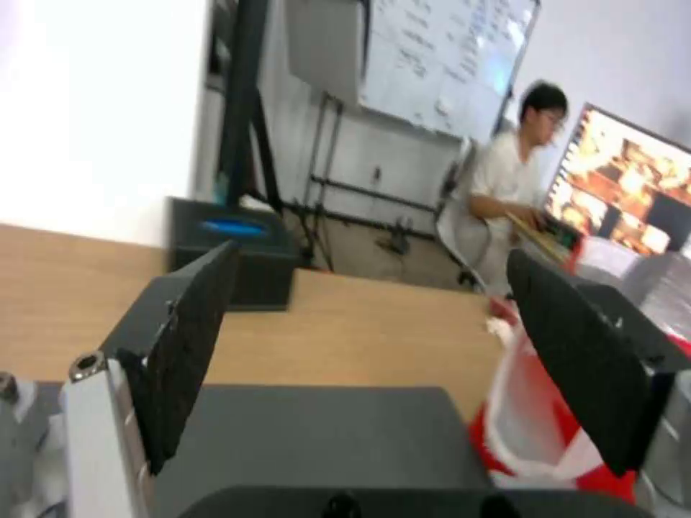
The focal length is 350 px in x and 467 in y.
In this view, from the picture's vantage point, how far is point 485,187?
2.070 m

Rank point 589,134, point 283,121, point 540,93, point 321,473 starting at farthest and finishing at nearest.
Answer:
point 283,121 → point 540,93 → point 589,134 → point 321,473

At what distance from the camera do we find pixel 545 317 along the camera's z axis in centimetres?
11.1

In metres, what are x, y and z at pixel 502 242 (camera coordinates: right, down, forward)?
(0.879, -0.083, 1.957)

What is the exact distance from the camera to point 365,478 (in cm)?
44.0

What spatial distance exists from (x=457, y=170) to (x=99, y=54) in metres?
2.071

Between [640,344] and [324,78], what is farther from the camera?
[324,78]

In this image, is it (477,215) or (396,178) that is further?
(396,178)

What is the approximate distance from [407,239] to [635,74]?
2391 mm

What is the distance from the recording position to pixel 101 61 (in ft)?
1.706

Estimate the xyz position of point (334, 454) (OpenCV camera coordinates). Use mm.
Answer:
(-16, 188, 454)

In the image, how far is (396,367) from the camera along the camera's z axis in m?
0.628

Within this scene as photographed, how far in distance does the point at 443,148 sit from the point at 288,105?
1514 mm

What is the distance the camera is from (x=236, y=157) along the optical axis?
0.749 meters

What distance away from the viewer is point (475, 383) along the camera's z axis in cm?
66.4

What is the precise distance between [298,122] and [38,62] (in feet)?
8.048

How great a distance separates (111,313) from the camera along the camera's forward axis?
512 mm

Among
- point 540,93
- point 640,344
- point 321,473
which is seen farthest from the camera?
point 540,93

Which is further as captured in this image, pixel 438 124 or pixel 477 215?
pixel 438 124

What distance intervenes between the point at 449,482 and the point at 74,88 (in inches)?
27.60

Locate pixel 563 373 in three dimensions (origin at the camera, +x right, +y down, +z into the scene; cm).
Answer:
(6.5, 2.5, 10.3)

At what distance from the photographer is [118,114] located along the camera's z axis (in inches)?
21.69

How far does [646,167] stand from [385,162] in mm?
2136
